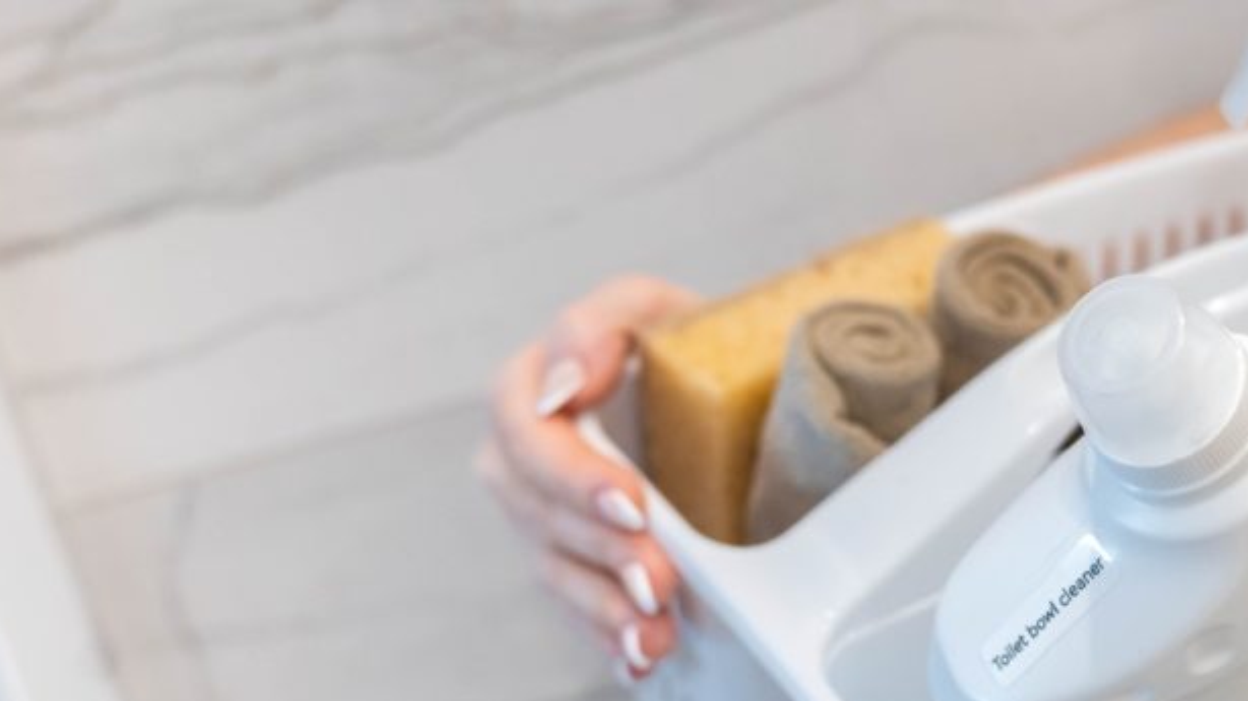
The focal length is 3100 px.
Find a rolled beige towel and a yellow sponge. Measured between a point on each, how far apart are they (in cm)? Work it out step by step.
Rolled beige towel: at (838, 405), depth ≈ 97.5 cm
Yellow sponge: at (744, 366), depth ≈ 100.6 cm
Offset in the image plane ≈ 3.4 cm
Depth offset = 100.6 − 97.5 = 3.1 cm
Total distance = √(offset in the image plane² + depth offset²) = √(3.4² + 3.1²) = 4.6 cm
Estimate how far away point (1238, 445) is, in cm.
83.1
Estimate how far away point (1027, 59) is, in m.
1.191
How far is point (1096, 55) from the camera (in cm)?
120.1
